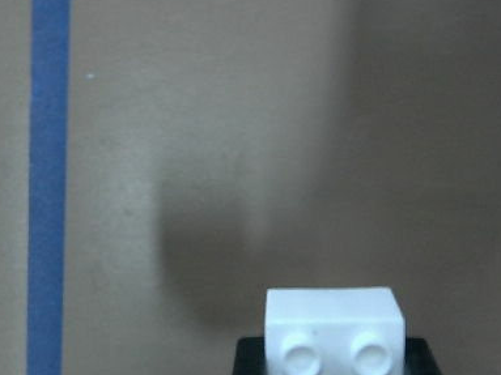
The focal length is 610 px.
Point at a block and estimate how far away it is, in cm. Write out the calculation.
Position in the image: (332, 340)
Edges: (267, 367), (403, 367)
Apparent size = 403 - 267 = 136 px
Actual size ≈ 3.0 cm
Distance = focal length × actual size / apparent size = 610 × 3.0 / 136 = 13.5 cm
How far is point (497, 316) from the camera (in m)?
0.17
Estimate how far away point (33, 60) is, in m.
0.16
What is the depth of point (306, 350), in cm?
13.4
